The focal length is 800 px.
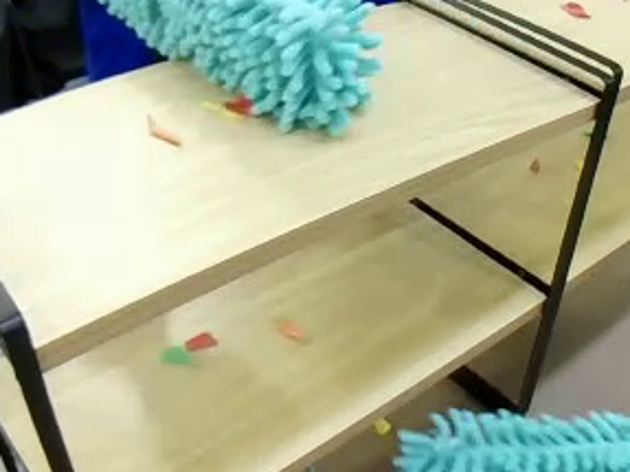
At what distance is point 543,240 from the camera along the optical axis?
0.675 meters

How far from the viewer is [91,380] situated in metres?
0.538

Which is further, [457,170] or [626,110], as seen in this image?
[626,110]

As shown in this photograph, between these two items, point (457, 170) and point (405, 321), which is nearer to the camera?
point (457, 170)

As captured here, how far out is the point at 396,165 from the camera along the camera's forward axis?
0.426 m

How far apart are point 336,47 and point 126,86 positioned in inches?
5.66

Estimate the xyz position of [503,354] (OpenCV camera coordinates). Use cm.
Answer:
(19.0, 12.0, 78.4)

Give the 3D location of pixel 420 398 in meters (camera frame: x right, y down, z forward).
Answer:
(0.098, 0.154, 0.738)

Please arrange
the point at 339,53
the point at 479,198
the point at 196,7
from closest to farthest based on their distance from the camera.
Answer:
1. the point at 339,53
2. the point at 196,7
3. the point at 479,198

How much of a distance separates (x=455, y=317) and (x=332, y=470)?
185 mm

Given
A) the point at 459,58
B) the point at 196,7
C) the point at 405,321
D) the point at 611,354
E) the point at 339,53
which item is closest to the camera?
the point at 339,53

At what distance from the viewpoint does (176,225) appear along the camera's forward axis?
1.244ft

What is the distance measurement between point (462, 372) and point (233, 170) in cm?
42.7

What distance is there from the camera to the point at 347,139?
44.5 cm

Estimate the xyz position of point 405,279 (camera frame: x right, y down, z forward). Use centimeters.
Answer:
(7.2, 3.5, 63.3)

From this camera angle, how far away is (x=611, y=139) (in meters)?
0.821

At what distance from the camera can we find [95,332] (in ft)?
1.082

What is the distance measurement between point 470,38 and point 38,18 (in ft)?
3.869

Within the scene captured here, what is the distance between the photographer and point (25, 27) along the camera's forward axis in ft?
4.861

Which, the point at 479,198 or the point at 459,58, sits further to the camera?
the point at 479,198

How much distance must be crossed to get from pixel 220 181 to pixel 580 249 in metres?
0.385

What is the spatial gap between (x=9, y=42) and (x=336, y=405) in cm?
126.2

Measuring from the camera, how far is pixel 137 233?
0.373 metres
